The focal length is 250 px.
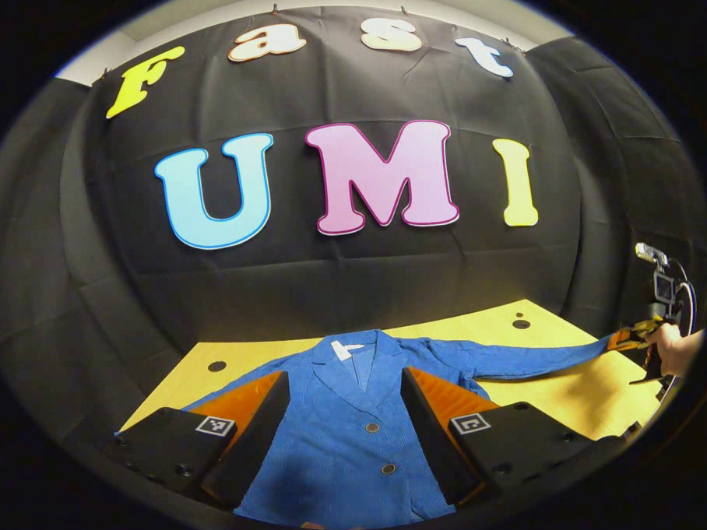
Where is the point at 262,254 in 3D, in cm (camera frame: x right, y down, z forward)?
(-22.2, -3.1, 58.0)

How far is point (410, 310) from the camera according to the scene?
2.174 feet

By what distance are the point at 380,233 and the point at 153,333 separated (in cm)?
86.2

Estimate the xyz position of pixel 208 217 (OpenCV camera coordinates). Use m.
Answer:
(-0.356, -0.134, 0.529)

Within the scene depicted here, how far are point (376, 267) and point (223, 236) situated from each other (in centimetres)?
39.1

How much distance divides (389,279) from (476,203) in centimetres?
31.8

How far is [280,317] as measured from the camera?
2.123ft

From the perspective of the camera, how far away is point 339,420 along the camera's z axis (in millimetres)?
341

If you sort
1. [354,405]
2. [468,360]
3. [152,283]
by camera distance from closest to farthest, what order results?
1. [354,405]
2. [468,360]
3. [152,283]

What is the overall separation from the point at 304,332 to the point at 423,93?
31.90 inches

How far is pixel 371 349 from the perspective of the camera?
57.0 cm

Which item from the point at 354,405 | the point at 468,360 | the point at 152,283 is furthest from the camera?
the point at 152,283

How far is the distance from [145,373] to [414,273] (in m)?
1.027

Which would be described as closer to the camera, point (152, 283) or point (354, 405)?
point (354, 405)

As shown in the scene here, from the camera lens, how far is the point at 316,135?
0.499 meters

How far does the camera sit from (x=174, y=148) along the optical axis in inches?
18.04

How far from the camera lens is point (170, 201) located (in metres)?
0.501

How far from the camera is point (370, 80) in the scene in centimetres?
46.2

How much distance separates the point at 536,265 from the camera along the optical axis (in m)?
0.638

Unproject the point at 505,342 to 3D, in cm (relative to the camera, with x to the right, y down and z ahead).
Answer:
(38.2, 21.7, 50.9)

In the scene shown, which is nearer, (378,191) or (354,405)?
(354,405)

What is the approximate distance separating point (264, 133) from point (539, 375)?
0.871 meters
